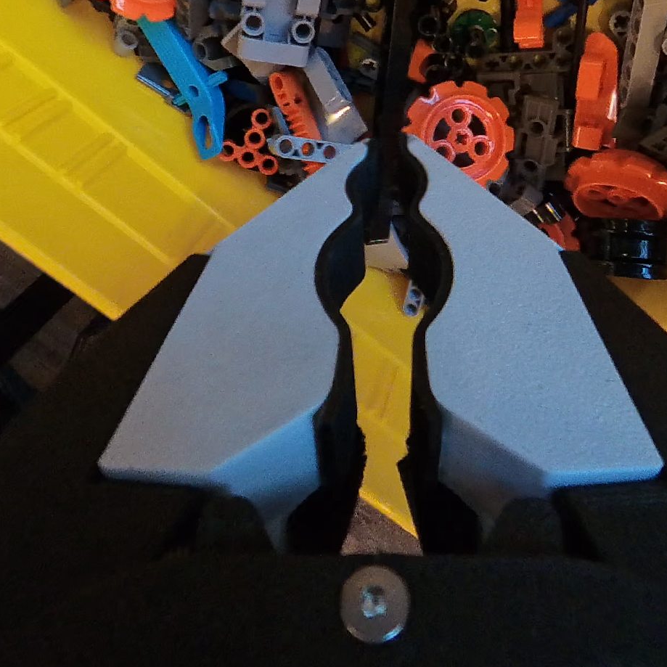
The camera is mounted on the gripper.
Query: the depth at the long thin black rod at [395, 42]?
1. 16.8 centimetres
2. 26.6 centimetres
Result: 1
Query: Give me the range from the camera to the orange gear wheel at [459, 130].
1. 9.8 centimetres
2. 18.5 centimetres
Result: 2
Query: Compare point [388, 118] with point [157, 621]: which one is closer to the camera?
1. point [388, 118]
2. point [157, 621]
Result: 2
Query: Between point [490, 371] and point [197, 227], which is at greater depth?
1. point [197, 227]
2. point [490, 371]
Result: 1
Query: Can you tell how far point [199, 464] is from the camera?
1. 4.1 centimetres
2. 7.2 centimetres
Result: 2
Query: Work out how far point [111, 538] is from the camera's viewpoint.
1. 27.4 centimetres
2. 6.8 centimetres
3. 13.6 centimetres
Result: 2
Query: What's the spatial distance between point [157, 621] and the orange gear wheel at [459, 130]?
1. 2.4 centimetres
2. 4.5 centimetres
3. 8.7 centimetres
4. 16.7 centimetres
Result: 4
